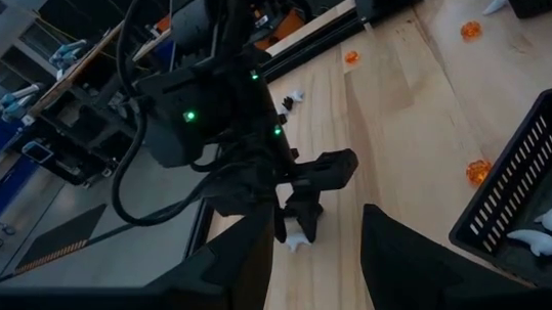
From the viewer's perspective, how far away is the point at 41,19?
4.57 meters

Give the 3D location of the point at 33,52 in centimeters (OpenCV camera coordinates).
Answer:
(-308.6, -130.3, 434.5)

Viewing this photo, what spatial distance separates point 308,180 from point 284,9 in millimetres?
2409

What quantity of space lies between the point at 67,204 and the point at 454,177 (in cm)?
481.0

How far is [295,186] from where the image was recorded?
1.056 feet

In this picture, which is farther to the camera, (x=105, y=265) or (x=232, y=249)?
(x=105, y=265)

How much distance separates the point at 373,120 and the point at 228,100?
22.6 centimetres

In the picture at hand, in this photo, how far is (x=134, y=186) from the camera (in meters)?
3.23

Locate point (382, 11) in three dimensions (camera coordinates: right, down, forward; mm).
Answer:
(191, -256, 588)

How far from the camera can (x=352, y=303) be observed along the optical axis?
299 millimetres

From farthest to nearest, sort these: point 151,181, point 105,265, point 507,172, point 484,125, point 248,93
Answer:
1. point 151,181
2. point 105,265
3. point 484,125
4. point 248,93
5. point 507,172

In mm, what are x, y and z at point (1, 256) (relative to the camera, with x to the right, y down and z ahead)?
(-3653, 1353, 4497)

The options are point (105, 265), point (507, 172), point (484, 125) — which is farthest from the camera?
point (105, 265)

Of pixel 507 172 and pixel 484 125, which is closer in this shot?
pixel 507 172

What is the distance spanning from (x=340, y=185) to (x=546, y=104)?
0.579 feet

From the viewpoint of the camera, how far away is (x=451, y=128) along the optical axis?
356 millimetres

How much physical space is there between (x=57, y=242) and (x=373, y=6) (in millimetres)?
3979

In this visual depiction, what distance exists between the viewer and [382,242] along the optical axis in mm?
82

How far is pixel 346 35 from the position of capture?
2.096ft

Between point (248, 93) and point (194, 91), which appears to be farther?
point (248, 93)

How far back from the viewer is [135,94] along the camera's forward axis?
27.1 cm

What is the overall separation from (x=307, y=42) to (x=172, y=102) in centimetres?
51.2

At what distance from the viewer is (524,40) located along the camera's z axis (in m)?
0.37
